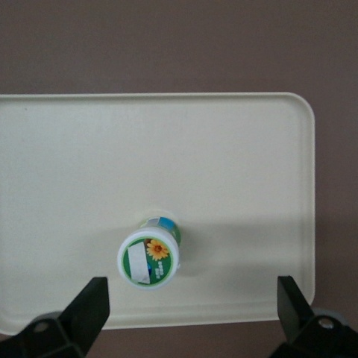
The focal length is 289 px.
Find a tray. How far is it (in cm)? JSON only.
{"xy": [59, 149], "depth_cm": 32.4}
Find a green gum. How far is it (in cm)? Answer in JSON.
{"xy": [150, 259], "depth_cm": 25.7}
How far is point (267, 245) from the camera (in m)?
0.35
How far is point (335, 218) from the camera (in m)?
0.35
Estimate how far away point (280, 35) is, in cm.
33.6
